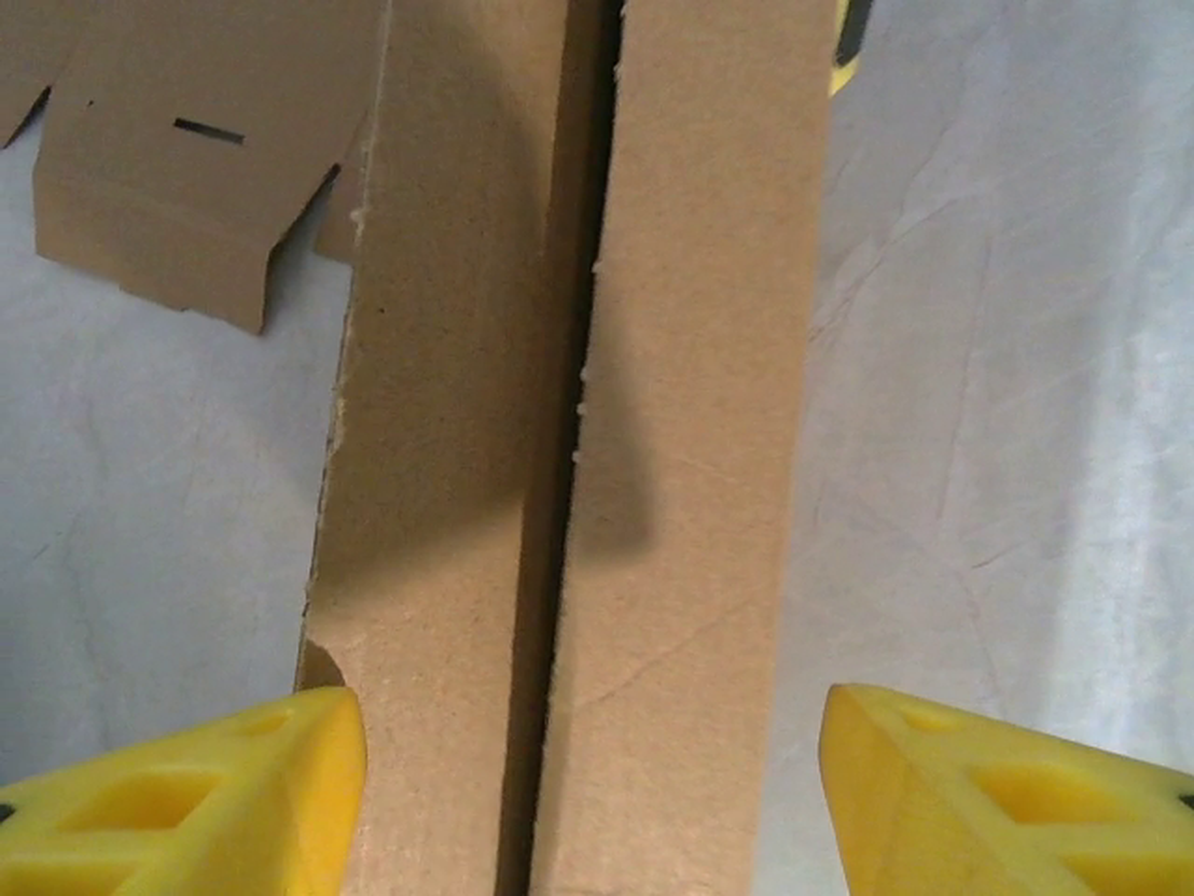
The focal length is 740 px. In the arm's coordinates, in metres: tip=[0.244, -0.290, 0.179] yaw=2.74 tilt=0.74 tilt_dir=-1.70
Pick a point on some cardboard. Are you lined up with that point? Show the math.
Cardboard: at (200, 120)
Spot straight below the gripper: (705, 669)
Gap right in the picture ≈ -0.215 m
Gap up in the picture ≈ 0.239 m
Picture right, in the arm's axes = (cos(yaw), sin(yaw)) = (cos(2.74), sin(2.74)) = (-0.920, 0.391)
Picture up, in the arm's axes = (-sin(yaw), cos(yaw)) = (-0.391, -0.920)
Move = gap right × picture right + gap up × picture up = -0.215 × (-0.920, 0.391) + 0.239 × (-0.391, -0.920) = (0.104, -0.304) m
Goal = tip + move = (0.244, -0.290) + (0.104, -0.304) = (0.348, -0.594) m
Length of the move = √(0.104² + (-0.304)²) = 0.321 m
Lined up (within 0.02 m)? 0.321 ≥ 0.02, so no
